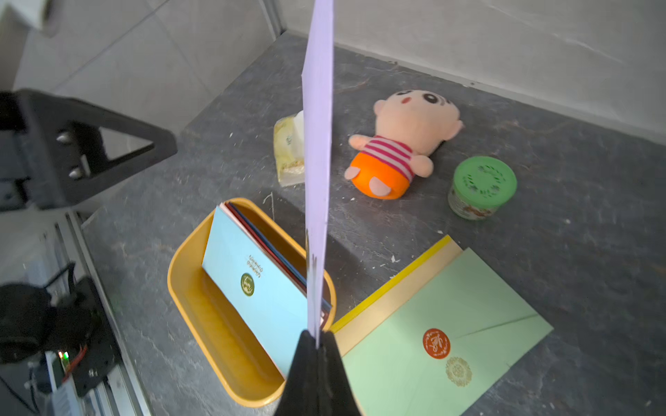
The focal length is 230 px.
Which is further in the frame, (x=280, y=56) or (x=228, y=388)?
(x=280, y=56)

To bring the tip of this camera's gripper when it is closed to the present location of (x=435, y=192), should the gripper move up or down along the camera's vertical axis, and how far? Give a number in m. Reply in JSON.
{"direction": "up", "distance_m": 0.073}

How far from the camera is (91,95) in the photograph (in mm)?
503

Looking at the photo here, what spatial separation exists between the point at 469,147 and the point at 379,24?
321 millimetres

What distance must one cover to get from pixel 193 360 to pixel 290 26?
79.2 centimetres

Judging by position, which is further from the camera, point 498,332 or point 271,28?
point 271,28

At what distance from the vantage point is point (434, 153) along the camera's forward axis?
15.26 inches

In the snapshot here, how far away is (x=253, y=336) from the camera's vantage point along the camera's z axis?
334 mm

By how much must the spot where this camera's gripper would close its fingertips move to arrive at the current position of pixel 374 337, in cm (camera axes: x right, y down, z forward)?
(6.7, 10.4, 20.5)

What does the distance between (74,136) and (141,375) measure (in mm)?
363

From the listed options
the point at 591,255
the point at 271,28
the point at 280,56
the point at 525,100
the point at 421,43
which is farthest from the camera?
the point at 271,28

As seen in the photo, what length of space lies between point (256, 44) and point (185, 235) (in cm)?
56.5

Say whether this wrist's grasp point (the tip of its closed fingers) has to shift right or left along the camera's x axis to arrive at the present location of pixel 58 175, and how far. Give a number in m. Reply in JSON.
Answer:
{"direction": "left", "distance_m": 0.171}

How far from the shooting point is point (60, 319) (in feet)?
1.233

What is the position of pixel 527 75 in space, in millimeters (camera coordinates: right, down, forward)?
(336, -203, 381)

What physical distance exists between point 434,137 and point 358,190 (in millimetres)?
135

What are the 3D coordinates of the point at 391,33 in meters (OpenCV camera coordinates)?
(0.146, -0.345, 0.492)

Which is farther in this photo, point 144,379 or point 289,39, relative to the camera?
point 289,39

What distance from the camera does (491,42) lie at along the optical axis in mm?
386

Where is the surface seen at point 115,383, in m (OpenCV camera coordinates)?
(-0.322, 0.255, 0.363)

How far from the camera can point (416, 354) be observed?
282mm

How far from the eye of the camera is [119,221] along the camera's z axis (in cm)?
51.2

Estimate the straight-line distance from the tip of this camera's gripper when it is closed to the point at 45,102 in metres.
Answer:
0.209

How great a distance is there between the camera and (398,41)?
1.616 feet

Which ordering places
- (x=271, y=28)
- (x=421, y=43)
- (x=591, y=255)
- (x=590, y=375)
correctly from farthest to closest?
(x=271, y=28) → (x=421, y=43) → (x=591, y=255) → (x=590, y=375)

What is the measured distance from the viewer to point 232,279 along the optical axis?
34.2cm

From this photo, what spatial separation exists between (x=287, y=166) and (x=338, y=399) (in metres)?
0.358
